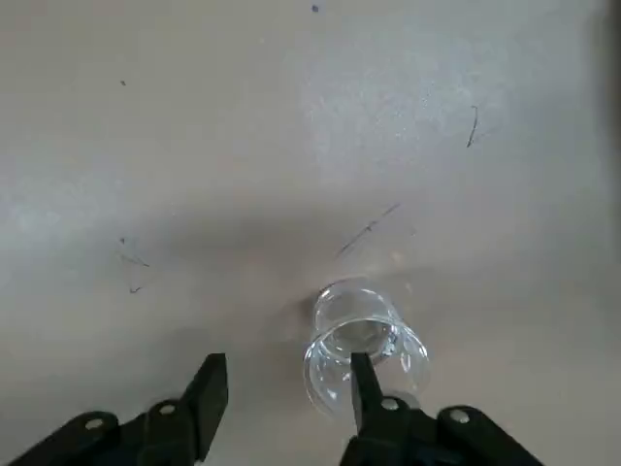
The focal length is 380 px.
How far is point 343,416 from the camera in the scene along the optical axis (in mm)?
214

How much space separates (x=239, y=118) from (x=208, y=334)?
0.387 ft

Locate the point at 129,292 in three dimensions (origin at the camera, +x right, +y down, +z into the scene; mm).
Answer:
(-101, 32, 207)

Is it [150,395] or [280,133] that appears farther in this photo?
[150,395]

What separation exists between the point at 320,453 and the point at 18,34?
0.904 ft

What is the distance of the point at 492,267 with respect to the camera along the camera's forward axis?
0.199 meters

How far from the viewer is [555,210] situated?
0.193 metres

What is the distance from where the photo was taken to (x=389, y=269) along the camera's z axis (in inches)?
7.89

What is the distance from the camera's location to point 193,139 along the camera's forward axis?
19.2 centimetres

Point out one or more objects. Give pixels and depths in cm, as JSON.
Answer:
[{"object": "measuring cup", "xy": [341, 341], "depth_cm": 21.4}]

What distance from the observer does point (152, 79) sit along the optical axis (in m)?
0.188

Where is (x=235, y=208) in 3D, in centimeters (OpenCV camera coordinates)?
(-4.0, -1.4, 19.8)

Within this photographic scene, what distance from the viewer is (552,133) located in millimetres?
187

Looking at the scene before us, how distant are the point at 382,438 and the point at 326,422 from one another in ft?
0.469

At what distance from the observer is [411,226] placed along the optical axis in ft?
0.645

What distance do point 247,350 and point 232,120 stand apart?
4.91 inches

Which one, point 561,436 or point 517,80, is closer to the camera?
point 517,80
